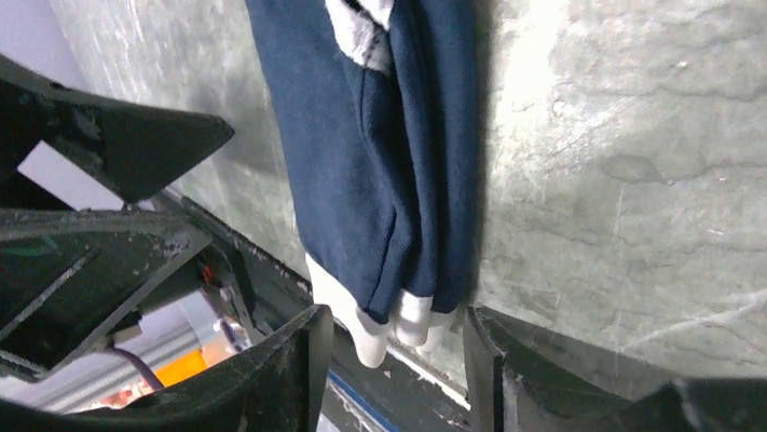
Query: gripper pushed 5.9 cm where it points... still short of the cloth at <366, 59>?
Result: nope
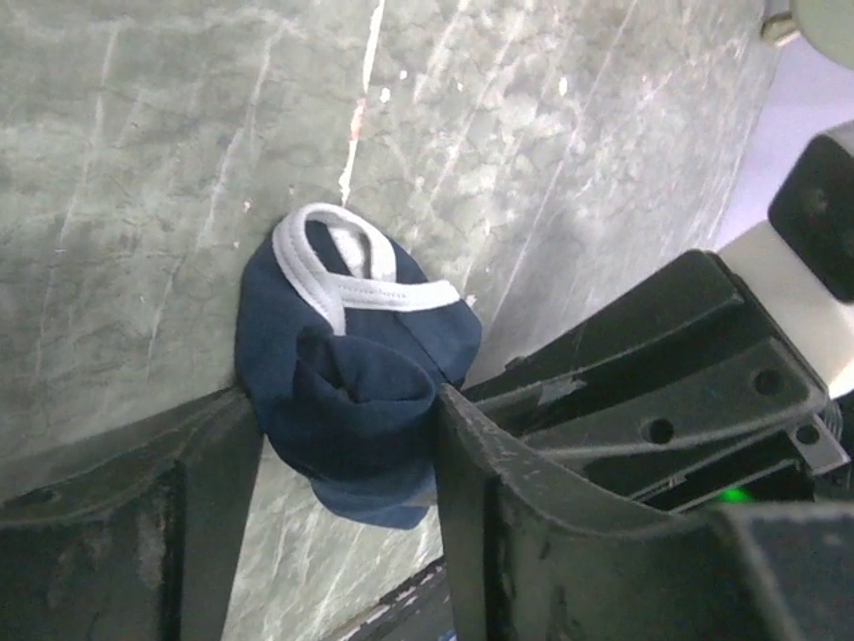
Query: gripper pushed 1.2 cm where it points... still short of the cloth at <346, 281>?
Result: yep
